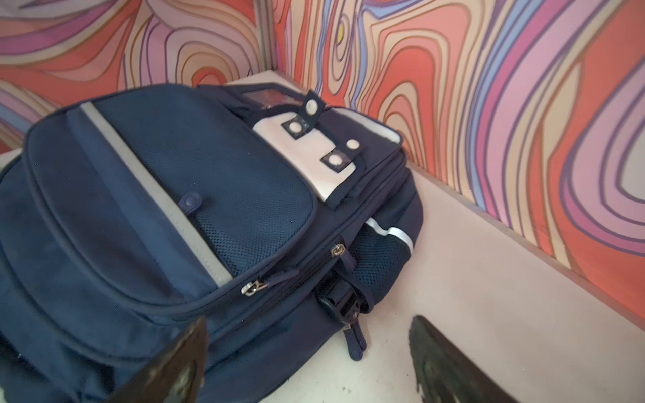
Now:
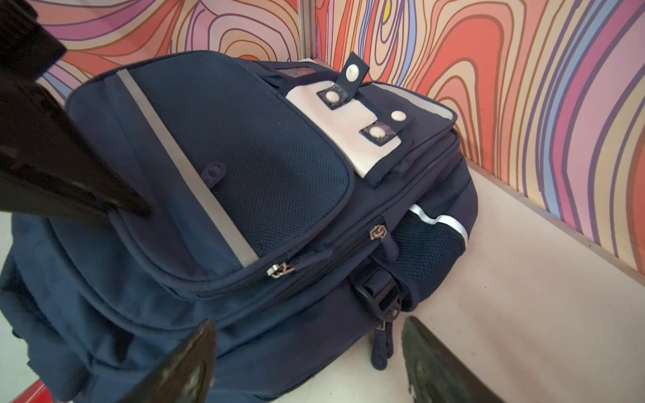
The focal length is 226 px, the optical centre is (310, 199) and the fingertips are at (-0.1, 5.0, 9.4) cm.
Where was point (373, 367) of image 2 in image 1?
[351, 359]
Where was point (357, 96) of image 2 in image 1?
[317, 126]
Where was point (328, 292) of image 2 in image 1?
[297, 304]
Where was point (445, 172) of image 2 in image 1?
[396, 188]
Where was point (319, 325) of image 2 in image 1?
[291, 335]
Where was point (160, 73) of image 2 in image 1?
[126, 106]
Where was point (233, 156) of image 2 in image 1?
[207, 186]
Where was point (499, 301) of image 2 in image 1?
[440, 292]
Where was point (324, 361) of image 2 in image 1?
[296, 366]
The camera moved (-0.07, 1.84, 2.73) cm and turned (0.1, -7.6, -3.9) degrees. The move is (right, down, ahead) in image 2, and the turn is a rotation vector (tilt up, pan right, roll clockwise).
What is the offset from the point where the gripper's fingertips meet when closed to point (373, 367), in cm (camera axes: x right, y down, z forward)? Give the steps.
In image 1: (351, 359)
Lens distortion: small
With the camera's turn undone = (351, 359) rotated by (-0.1, 7.6, 3.9) degrees = (371, 368)
Parallax in x = 371 - 373 = -2 px, too small to triangulate
Depth ≈ 19.5 cm
Right of the camera ≈ 5.5 cm
Down from the camera ≈ 13.6 cm
From the fingertips = (right, down, depth) - fingertips = (5.5, 13.6, 19.5) - (-0.1, 5.0, 9.4) = (5.6, 8.6, 10.1) cm
If I closed now, would that point be between the fingertips? no
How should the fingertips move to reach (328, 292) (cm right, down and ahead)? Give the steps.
In image 1: (297, 304)
Lens distortion: small, but non-square pixels can throw off triangulation
Depth ≈ 16.2 cm
Right of the camera ≈ 1.2 cm
Down from the camera ≈ 6.2 cm
From the fingertips = (right, down, depth) - fingertips = (1.2, 6.2, 16.2) - (-0.1, 5.0, 9.4) = (1.3, 1.2, 6.8) cm
If I closed now, would that point be between the fingertips? no
